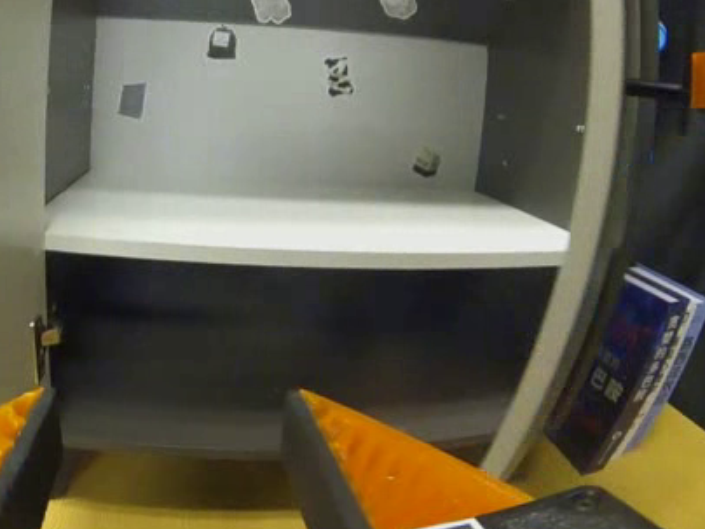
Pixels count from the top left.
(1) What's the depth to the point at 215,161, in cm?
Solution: 61.9 cm
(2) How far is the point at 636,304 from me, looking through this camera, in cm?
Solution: 57.7 cm
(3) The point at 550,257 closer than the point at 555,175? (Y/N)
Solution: Y
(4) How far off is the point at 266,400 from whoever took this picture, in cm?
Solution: 49.0 cm
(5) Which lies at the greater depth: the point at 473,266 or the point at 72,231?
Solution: The point at 473,266
